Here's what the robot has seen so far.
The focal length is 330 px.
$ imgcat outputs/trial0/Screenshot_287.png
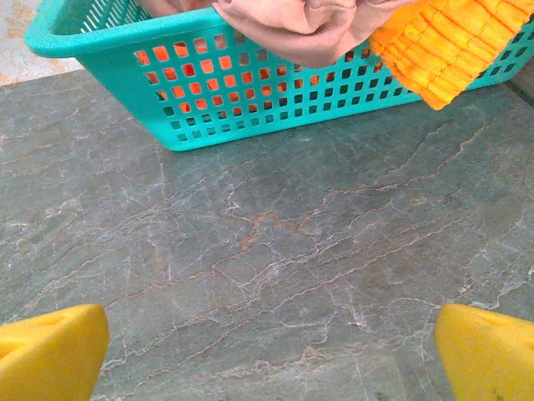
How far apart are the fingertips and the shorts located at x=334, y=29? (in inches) around 4.1 inches
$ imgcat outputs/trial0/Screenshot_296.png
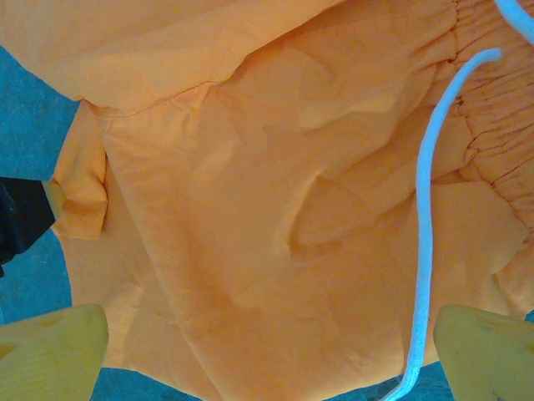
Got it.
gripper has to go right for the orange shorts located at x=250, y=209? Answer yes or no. no
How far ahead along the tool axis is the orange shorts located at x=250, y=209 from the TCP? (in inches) around 4.1 inches
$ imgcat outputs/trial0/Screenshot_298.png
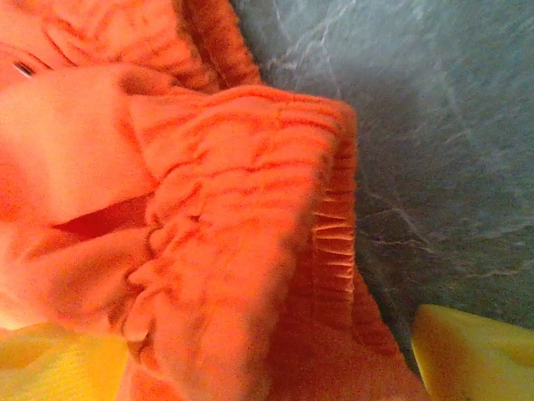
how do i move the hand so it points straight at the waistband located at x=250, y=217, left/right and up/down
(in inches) 0.2 inches to the left / 1.6 inches up
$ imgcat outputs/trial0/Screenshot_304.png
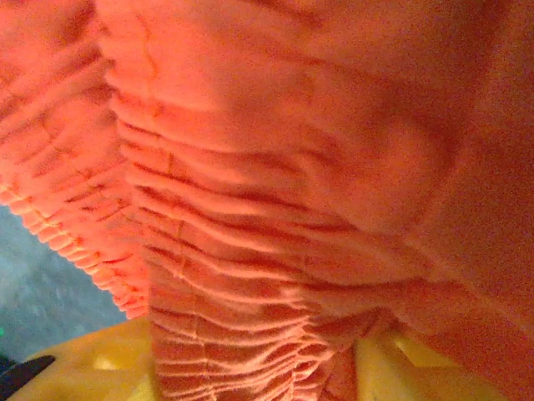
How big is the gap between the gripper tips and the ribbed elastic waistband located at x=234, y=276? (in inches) around 1.3 inches
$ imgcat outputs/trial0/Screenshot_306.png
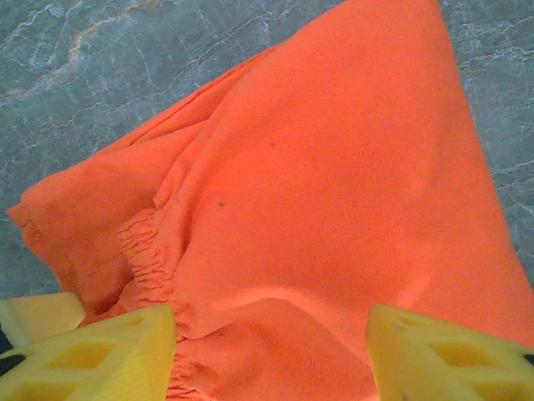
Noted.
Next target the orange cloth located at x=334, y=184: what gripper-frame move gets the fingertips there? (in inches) 1.2 inches to the right / 0.4 inches up / 3.0 inches forward
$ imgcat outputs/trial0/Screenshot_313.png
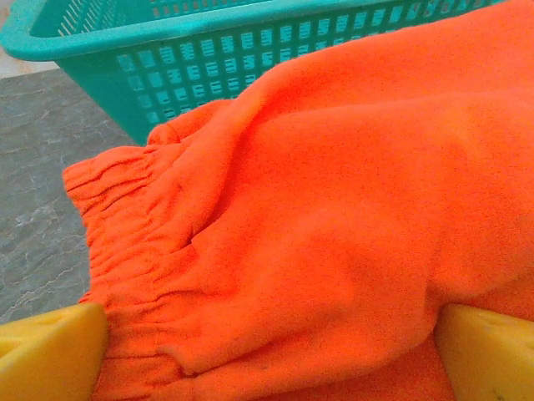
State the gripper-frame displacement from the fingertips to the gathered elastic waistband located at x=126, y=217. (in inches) 1.7 inches to the left / 1.0 inches up / 0.6 inches forward
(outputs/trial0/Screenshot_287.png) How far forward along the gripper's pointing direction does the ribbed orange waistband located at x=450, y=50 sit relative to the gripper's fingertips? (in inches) around 3.5 inches
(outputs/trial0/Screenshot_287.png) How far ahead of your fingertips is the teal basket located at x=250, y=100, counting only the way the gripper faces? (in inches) around 5.8 inches
